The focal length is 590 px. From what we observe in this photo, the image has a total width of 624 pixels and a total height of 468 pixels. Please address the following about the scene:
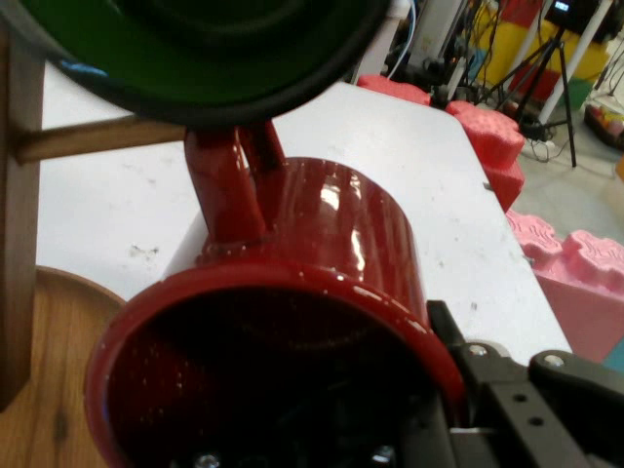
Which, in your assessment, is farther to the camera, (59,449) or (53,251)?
(53,251)

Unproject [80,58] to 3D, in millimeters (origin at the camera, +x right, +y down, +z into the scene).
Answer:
(-50, -38, 129)

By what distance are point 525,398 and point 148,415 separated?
91 mm

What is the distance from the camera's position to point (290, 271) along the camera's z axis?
0.115 metres

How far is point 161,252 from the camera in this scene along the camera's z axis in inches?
15.07

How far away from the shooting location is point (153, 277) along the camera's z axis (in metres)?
0.361

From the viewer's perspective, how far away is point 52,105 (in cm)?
49.5

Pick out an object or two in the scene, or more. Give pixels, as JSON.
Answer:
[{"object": "red mug", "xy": [292, 292]}]

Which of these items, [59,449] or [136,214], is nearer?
[59,449]

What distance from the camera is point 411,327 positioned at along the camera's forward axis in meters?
0.118

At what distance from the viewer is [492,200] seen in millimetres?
590

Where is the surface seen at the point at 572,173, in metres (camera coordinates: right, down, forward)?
(1.094, -0.254, 2.504)

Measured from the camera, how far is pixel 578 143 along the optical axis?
284.3 centimetres

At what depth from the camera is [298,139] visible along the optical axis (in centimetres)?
58.0

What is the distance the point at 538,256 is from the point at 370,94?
45.7 cm

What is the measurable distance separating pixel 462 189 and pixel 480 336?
0.730 ft

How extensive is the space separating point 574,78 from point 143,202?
2.880 metres

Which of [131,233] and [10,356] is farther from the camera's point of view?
[131,233]
